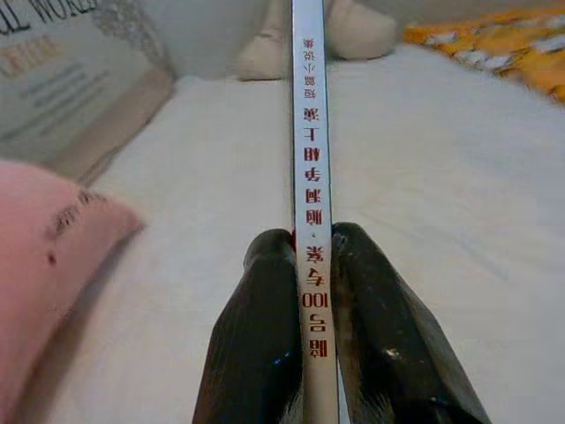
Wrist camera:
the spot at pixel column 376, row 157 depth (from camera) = 55 centimetres
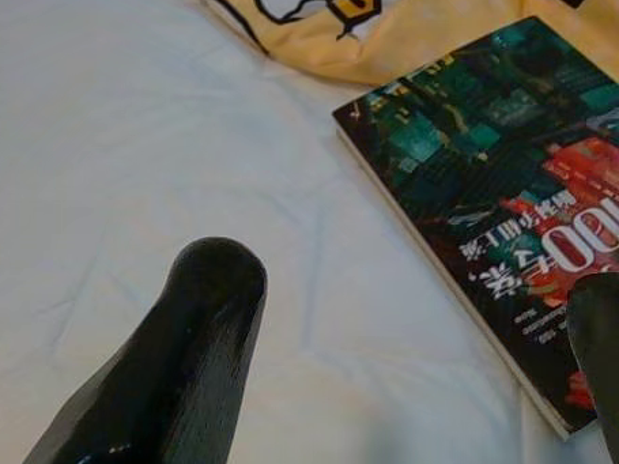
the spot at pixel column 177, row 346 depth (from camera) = 7 centimetres
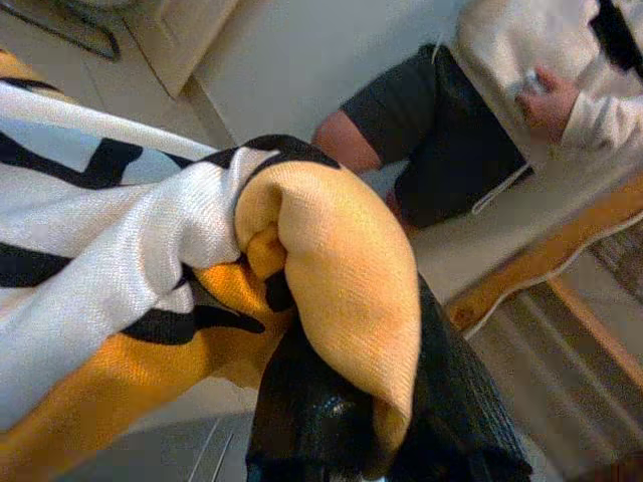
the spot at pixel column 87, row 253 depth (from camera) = 7 centimetres
